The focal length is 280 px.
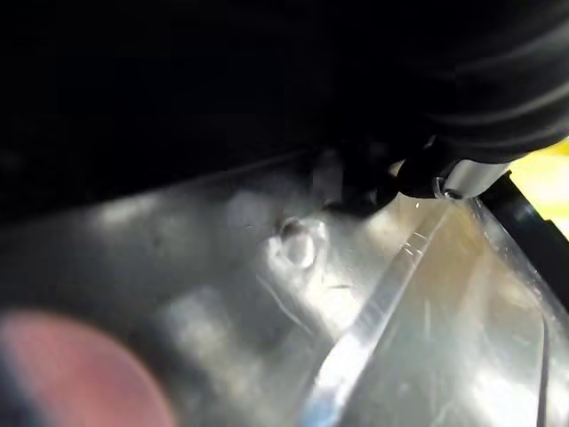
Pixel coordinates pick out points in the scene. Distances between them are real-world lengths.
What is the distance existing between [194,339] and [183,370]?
1.0cm

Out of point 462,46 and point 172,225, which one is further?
point 172,225

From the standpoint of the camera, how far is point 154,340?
0.092 m

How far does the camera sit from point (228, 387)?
103 millimetres

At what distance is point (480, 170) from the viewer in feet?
0.323

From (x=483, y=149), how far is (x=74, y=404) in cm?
13.8

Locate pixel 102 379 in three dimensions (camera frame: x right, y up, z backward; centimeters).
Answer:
(-5.4, -4.3, -8.1)

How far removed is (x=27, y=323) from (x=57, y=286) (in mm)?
15

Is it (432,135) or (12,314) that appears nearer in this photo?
(12,314)

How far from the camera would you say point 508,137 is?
7.5cm

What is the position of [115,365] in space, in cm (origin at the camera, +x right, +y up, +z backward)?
(-5.2, -4.1, -8.3)

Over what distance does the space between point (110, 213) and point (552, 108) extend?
0.419 ft

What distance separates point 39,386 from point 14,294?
0.99 inches

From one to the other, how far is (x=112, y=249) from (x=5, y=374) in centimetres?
4.0

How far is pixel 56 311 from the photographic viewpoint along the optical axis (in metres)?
0.077

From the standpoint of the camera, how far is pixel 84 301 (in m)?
0.084

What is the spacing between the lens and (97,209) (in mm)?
92

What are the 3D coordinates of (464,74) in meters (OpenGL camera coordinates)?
(0.041, 0.037, -0.067)

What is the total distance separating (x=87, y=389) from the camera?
0.256 ft

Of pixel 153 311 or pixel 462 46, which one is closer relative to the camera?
pixel 462 46

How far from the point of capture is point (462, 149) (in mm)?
90
